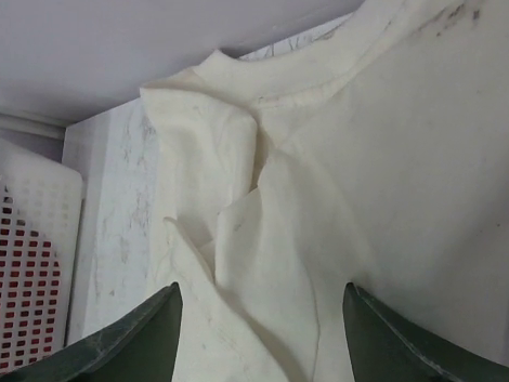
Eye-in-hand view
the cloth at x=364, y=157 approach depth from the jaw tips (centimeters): 3.4
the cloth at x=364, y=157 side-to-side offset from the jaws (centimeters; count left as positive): -3.5
